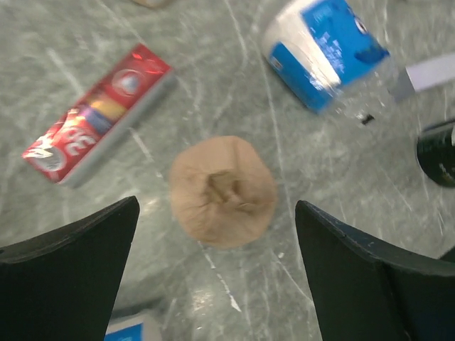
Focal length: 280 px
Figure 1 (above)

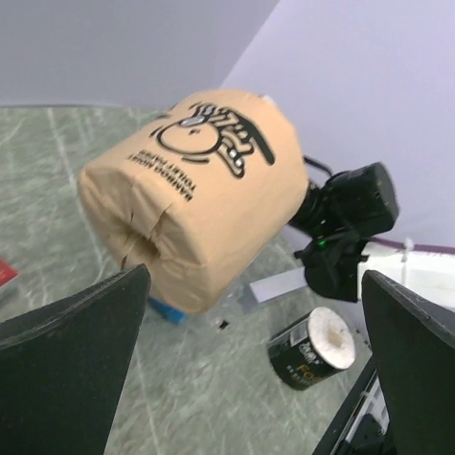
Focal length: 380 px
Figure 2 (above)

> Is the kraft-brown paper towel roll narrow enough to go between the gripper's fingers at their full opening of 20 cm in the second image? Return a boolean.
true
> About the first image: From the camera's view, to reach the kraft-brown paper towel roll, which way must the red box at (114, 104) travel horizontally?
right
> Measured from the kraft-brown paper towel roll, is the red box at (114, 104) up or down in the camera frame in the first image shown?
up
